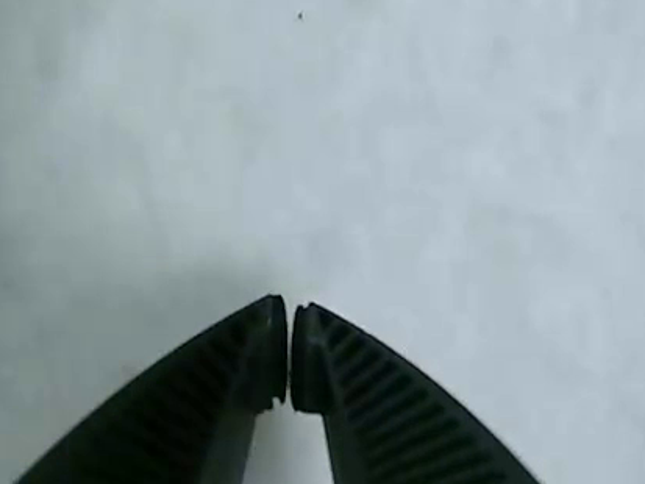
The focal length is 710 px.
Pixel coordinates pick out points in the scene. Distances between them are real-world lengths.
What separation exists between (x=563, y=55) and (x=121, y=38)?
90 mm

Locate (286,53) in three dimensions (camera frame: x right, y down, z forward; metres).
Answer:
(-0.007, -0.038, 0.144)

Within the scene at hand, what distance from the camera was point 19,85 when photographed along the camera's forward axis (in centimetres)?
14.3

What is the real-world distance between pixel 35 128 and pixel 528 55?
10.1 centimetres

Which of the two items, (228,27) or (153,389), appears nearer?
(153,389)

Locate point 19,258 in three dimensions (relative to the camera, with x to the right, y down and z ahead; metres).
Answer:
(-0.061, 0.003, 0.142)

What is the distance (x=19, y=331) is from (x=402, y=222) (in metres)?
0.079

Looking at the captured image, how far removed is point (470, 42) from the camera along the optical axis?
0.473 feet

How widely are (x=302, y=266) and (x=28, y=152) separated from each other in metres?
0.060

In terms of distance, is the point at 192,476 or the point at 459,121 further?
the point at 459,121

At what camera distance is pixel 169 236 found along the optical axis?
14.3 centimetres

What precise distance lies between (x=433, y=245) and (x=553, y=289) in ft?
0.085

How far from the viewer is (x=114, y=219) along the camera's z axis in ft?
0.467

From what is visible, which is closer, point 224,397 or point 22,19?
point 224,397

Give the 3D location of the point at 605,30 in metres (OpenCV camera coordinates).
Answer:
(0.057, -0.043, 0.143)

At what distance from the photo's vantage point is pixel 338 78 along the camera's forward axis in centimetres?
14.4

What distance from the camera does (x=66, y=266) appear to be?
0.465ft

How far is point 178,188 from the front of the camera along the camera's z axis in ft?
0.470

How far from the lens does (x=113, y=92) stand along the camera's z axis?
0.143m

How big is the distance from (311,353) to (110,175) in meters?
0.056

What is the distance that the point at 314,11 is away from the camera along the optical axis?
0.471 feet
